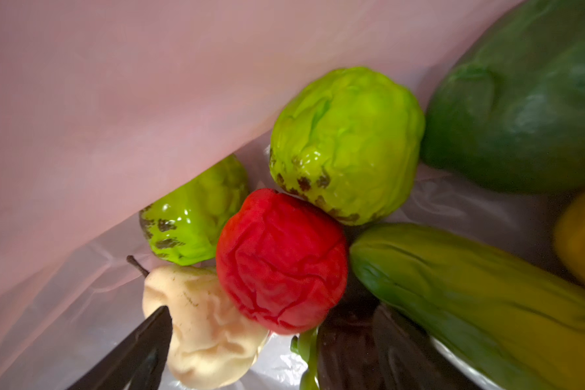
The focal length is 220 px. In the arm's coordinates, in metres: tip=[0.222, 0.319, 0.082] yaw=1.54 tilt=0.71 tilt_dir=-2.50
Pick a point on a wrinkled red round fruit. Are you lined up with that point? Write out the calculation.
Wrinkled red round fruit: pixel (279, 262)
Where the gripper would land if lowered straight down: (275, 309)
Offset right in the image ≈ 0.002 m
Offset up in the image ≈ 0.020 m
Image right, in the arm's axes = (cos(yaw), sin(yaw)) = (cos(1.54), sin(1.54)) = (0.031, 1.000)
Image up, in the arm's axes = (-sin(yaw), cos(yaw)) = (-1.000, 0.031)
Move = offset right * image right + offset up * image up = 0.002 * (0.031, 1.000) + 0.020 * (-1.000, 0.031) = (-0.020, 0.003) m
Goal = tip + move = (0.222, 0.319) + (-0.020, 0.003) = (0.202, 0.322) m
Length of the move = sqrt((-0.020)^2 + 0.003^2) = 0.02022 m
Lined up (within 0.02 m)? 0.02022 >= 0.02, so no
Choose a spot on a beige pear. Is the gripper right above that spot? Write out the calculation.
Beige pear: pixel (204, 326)
Where the gripper would land if lowered straight down: (275, 309)
Offset right in the image ≈ -0.047 m
Offset up in the image ≈ -0.020 m
Image right, in the arm's axes = (cos(yaw), sin(yaw)) = (cos(1.54), sin(1.54)) = (0.031, 1.000)
Image up, in the arm's axes = (-sin(yaw), cos(yaw)) = (-1.000, 0.031)
Move = offset right * image right + offset up * image up = -0.047 * (0.031, 1.000) + (-0.020) * (-1.000, 0.031) = (0.019, -0.048) m
Goal = tip + move = (0.222, 0.319) + (0.019, -0.048) = (0.241, 0.271) m
Length of the move = sqrt(0.019^2 + (-0.048)^2) = 0.052 m
Lined up (within 0.02 m)? 0.052 >= 0.02, so no
